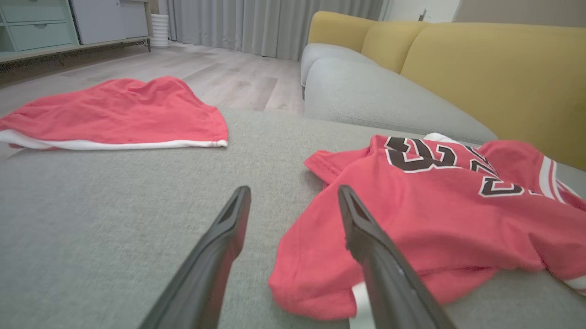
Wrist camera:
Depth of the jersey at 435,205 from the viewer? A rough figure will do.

~20 cm.

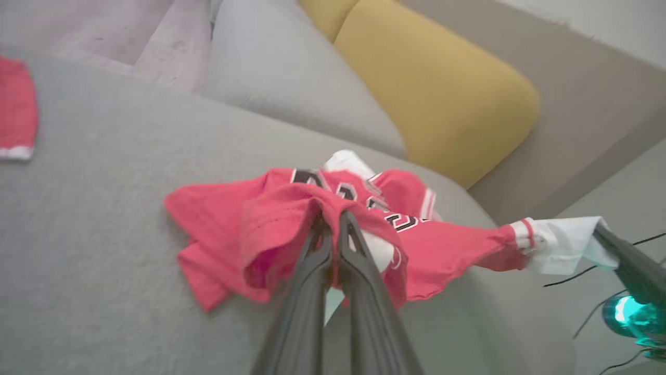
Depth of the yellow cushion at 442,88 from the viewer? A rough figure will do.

~79 cm.

